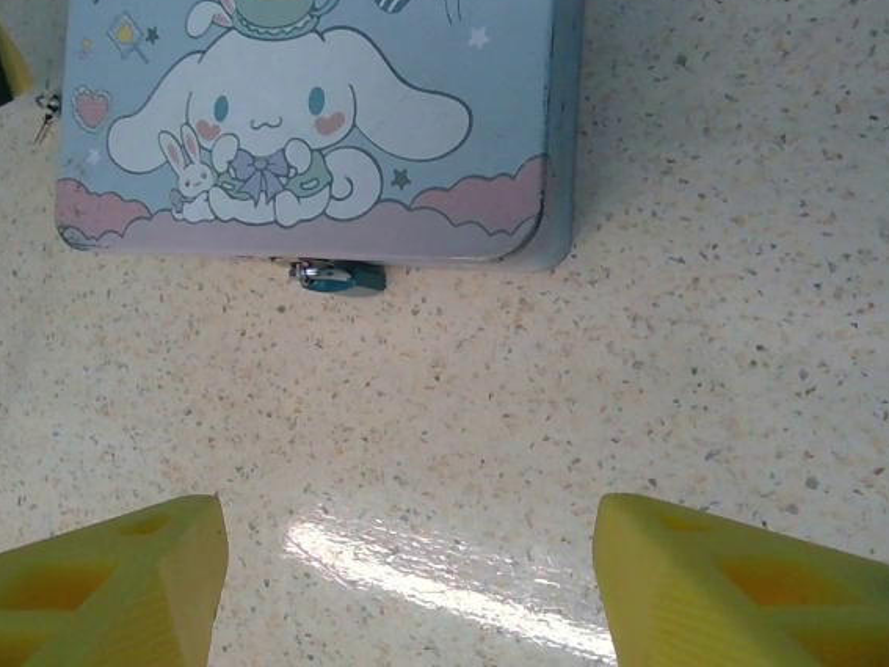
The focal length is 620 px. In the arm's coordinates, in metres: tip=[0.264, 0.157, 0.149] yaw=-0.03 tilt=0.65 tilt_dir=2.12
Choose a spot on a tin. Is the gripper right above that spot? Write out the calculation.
Tin: at (319, 71)
Going straight down, the gripper lands at: (555, 416)
Error right in the picture ≈ -0.053 m
Error up in the picture ≈ 0.106 m
Picture right, in the arm's axes = (cos(yaw), sin(yaw)) = (cos(-0.03), sin(-0.03)) = (1.000, -0.030)
Picture up, in the arm's axes = (-sin(yaw), cos(yaw)) = (0.030, 1.000)
Move = error right × picture right + error up × picture up = -0.053 × (1.000, -0.030) + 0.106 × (0.030, 1.000) = (-0.050, 0.108) m
New position = tip + move = (0.264, 0.157) + (-0.050, 0.108) = (0.214, 0.265) m
Length of the move = √((-0.050)² + 0.108²) = 0.119 m
Lined up (within 0.02 m)? 0.119 ≥ 0.02, so no
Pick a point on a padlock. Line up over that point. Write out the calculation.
Padlock: at (337, 277)
Going straight down, the gripper lands at: (555, 416)
Error right in the picture ≈ -0.072 m
Error up in the picture ≈ 0.051 m
Picture right, in the arm's axes = (cos(yaw), sin(yaw)) = (cos(-0.03), sin(-0.03)) = (1.000, -0.030)
Picture up, in the arm's axes = (-sin(yaw), cos(yaw)) = (0.030, 1.000)
Move = error right × picture right + error up × picture up = -0.072 × (1.000, -0.030) + 0.051 × (0.030, 1.000) = (-0.070, 0.053) m
New position = tip + move = (0.264, 0.157) + (-0.070, 0.053) = (0.194, 0.210) m
Length of the move = √((-0.070)² + 0.053²) = 0.088 m
Lined up to begin with (within 0.02 m)? 0.088 ≥ 0.02, so no
